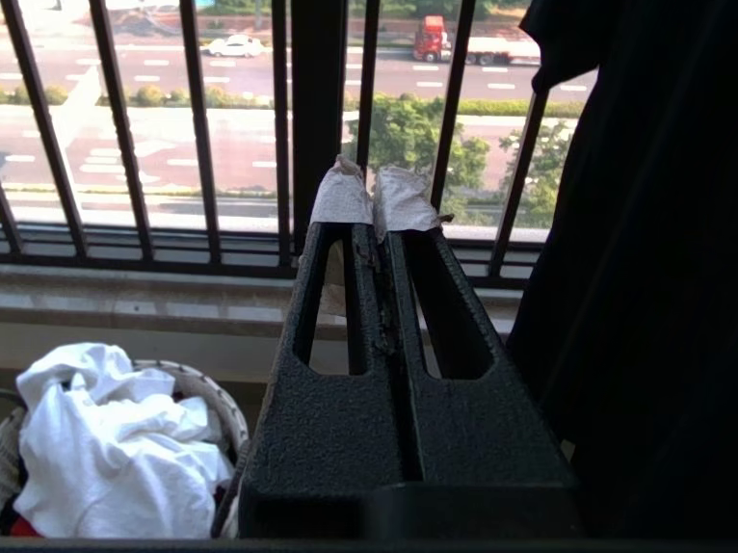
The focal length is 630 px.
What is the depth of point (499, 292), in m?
1.175
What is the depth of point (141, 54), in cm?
96.6
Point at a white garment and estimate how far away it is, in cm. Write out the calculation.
Location: (127, 469)
Edge pixels: (20, 439), (206, 441)
Size in the image = √((206 - 20)² + (441 - 439)²) = 186 px
Physical size ≈ 25.4 cm
Depth = focal length · physical size / size in the image = 630 · 25.4 / 186 = 86.0 cm
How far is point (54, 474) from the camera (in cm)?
81.8
